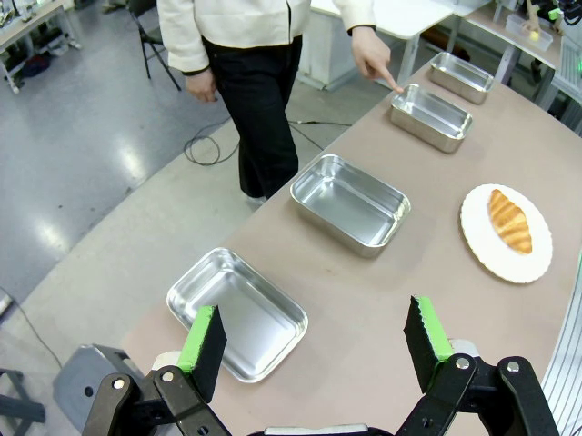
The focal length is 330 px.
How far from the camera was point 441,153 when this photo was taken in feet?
2.179

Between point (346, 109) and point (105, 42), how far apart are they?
9.694ft

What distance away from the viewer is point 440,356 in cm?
9.6

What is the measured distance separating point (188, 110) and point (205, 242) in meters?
1.082

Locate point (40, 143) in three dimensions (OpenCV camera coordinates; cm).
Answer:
(-203.4, -64.9, 207.6)

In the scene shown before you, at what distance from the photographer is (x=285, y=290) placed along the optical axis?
19.91 inches

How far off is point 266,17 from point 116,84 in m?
2.358

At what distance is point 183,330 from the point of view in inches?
18.46

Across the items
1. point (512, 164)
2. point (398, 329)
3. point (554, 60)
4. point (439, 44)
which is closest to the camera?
point (398, 329)

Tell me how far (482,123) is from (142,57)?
9.802 ft

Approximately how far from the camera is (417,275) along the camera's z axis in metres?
0.514

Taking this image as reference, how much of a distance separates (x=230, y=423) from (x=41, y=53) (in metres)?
4.676

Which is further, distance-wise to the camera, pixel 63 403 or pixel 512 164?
pixel 63 403

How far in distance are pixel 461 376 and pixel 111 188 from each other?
6.835 ft

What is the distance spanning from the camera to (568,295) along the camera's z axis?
1.554 feet

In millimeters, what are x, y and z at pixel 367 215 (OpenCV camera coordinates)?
(135, -13, 569)

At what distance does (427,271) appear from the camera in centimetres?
51.8

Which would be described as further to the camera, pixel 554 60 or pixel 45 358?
pixel 45 358

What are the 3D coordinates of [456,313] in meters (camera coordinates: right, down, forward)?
(0.269, 0.147, 0.474)

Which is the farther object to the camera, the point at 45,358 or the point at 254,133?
the point at 45,358

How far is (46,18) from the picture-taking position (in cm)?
252.3

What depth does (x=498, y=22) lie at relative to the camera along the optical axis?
1.206m

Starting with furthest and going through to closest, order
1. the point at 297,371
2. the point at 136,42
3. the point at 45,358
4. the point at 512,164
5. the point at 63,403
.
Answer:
the point at 136,42 → the point at 45,358 → the point at 63,403 → the point at 512,164 → the point at 297,371
